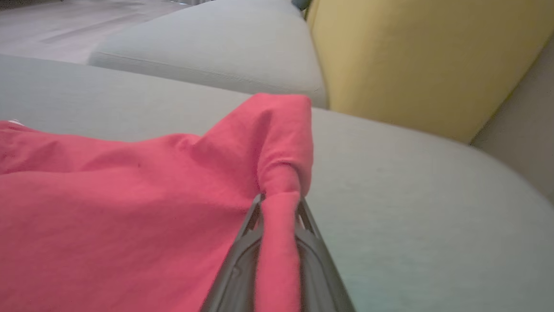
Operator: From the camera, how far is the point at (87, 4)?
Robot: 2366 millimetres or so.
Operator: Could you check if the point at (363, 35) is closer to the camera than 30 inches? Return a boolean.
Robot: True
